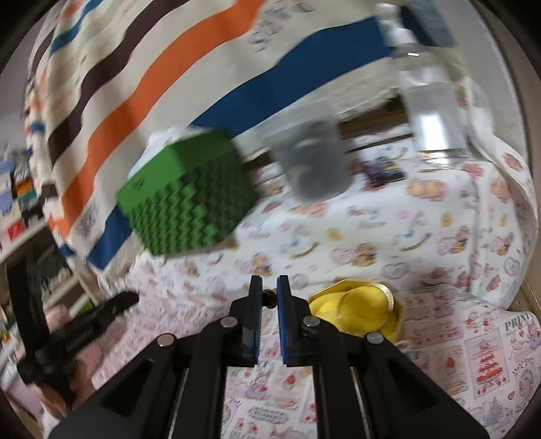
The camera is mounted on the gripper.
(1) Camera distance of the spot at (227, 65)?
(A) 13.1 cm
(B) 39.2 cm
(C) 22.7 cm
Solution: C
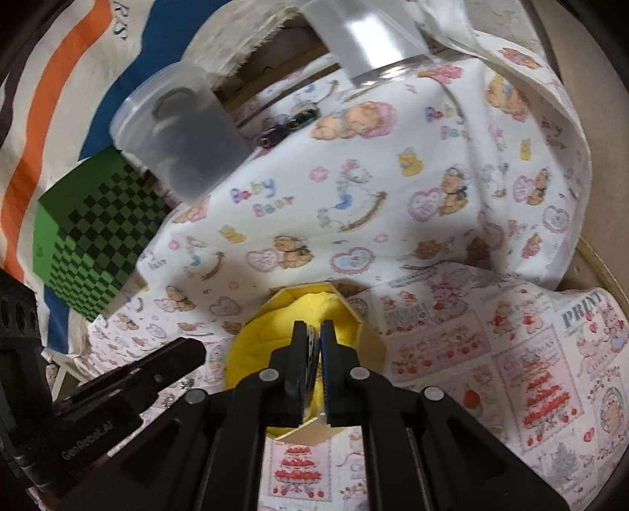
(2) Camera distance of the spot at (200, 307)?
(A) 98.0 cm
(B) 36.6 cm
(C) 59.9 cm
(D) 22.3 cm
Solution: D
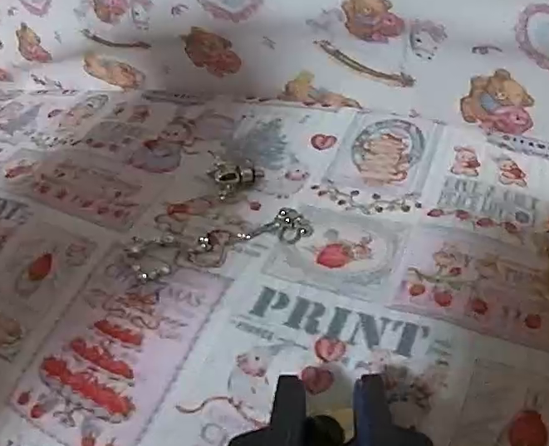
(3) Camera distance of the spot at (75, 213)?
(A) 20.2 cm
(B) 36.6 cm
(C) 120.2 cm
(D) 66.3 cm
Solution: A
